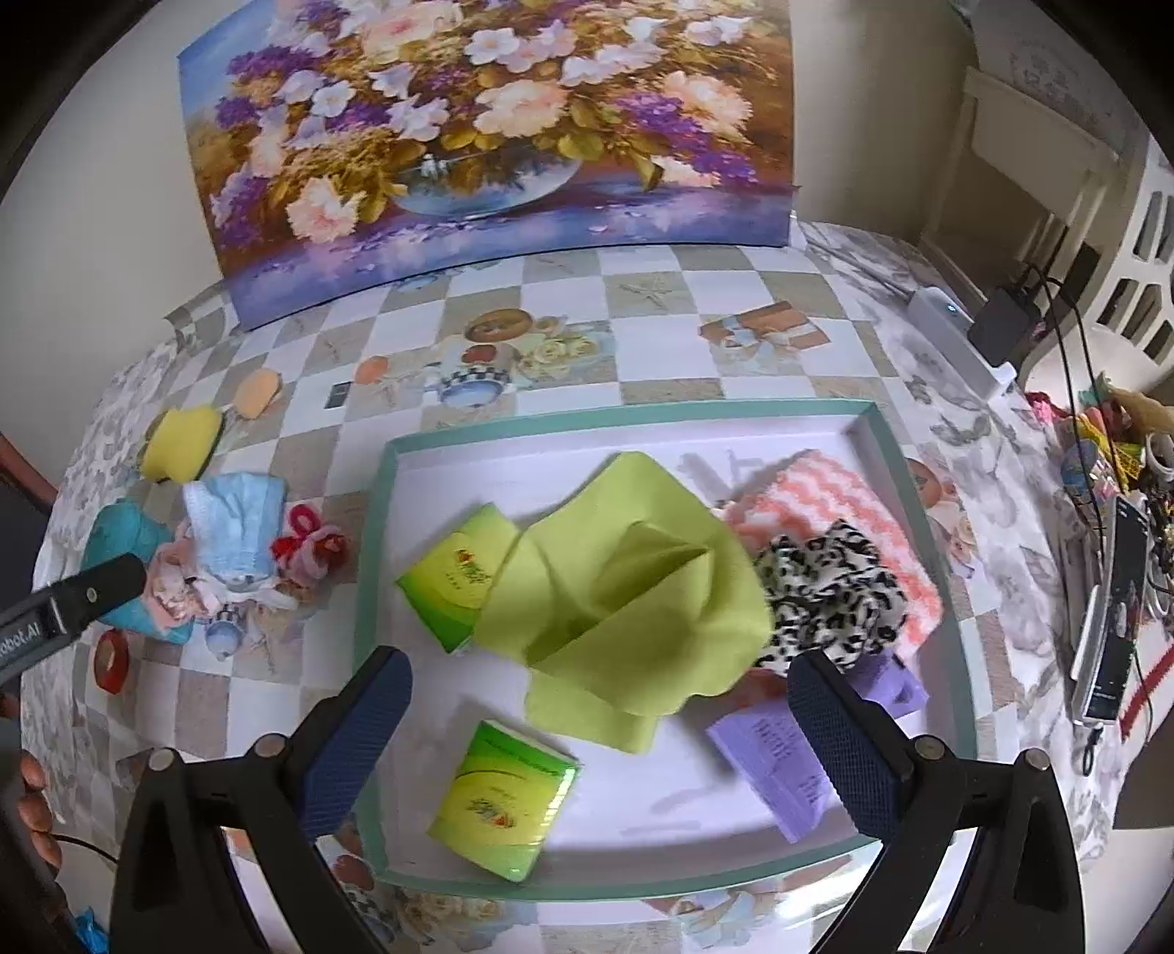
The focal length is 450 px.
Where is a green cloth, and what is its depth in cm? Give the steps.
Position in the image: (629, 601)
Opposite edges: (529, 689), (728, 527)
Size in pixels = sqrt((728 - 529)^2 + (689 - 527)^2) = 257 px
Physical size ≈ 11.9 cm
Depth = focal length * physical size / size in pixels = 450 * 11.9 / 257 = 20.8 cm
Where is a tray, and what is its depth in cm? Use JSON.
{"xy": [662, 823], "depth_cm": 16.8}
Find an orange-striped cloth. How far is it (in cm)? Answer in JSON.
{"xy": [817, 492], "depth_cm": 21.6}
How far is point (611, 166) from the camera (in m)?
0.30
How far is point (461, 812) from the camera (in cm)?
15.4
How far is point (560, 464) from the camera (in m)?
0.25
